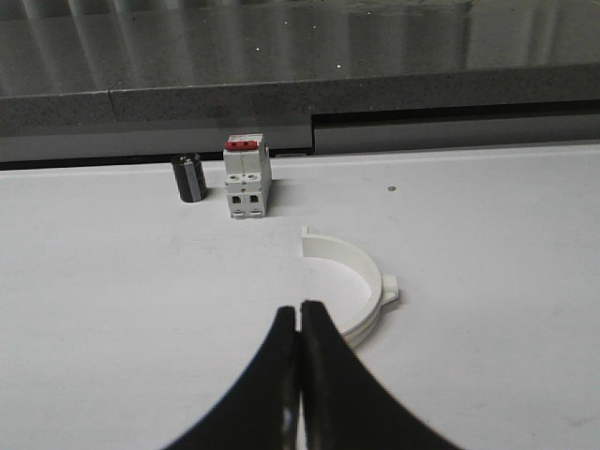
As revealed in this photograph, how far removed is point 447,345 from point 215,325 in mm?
165

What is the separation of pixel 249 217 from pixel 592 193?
0.34 metres

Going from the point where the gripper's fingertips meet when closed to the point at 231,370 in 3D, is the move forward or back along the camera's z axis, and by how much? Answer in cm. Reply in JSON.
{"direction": "forward", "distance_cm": 19.2}

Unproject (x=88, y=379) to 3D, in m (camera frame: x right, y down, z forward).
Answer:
(-0.140, 0.111, 0.313)

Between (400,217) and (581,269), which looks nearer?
(581,269)

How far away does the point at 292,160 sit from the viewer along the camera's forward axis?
56.3 centimetres

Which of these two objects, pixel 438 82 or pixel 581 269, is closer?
pixel 581 269

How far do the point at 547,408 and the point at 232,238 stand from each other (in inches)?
11.06

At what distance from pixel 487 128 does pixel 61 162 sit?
0.53m

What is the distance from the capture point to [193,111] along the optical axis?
0.54 m

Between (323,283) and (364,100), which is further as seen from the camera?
(364,100)

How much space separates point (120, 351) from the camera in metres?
0.33

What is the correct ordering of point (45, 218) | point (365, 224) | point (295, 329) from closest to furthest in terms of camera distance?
point (295, 329), point (365, 224), point (45, 218)

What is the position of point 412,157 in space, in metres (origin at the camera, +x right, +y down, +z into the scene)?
(0.137, -0.068, 0.547)

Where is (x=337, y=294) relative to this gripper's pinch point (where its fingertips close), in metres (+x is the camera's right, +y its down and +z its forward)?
(0.029, 0.031, 0.244)

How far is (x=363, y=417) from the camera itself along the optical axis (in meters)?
0.07

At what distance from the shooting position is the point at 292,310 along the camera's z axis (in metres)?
0.11

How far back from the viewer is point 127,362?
1.056ft

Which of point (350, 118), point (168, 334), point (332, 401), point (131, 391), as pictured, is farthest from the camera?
point (350, 118)

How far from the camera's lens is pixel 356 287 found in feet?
1.20

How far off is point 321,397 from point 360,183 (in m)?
0.44

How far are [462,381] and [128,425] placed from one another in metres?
0.20

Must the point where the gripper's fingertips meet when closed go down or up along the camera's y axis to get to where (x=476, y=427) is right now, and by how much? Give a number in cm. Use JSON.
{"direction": "down", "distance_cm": 8.8}

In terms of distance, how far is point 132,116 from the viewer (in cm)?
54.2

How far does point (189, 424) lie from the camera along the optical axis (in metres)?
0.28

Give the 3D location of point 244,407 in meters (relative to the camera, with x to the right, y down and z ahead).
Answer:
(-0.008, 0.030, 0.071)

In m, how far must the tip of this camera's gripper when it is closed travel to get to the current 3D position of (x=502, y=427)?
0.20
